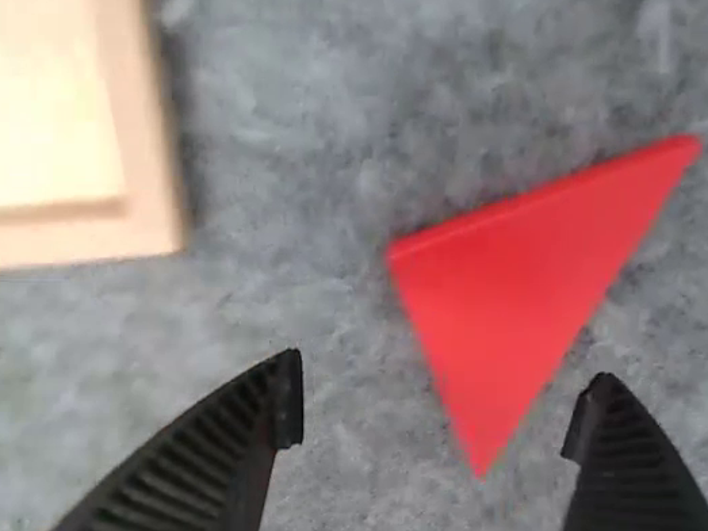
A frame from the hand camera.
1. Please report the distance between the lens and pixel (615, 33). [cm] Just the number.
13.5
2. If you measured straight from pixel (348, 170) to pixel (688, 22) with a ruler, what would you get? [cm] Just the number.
7.9
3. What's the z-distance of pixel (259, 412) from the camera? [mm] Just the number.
107
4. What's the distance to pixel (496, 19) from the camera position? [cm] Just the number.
13.3
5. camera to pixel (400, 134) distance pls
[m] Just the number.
0.142
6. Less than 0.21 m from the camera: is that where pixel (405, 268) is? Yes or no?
yes
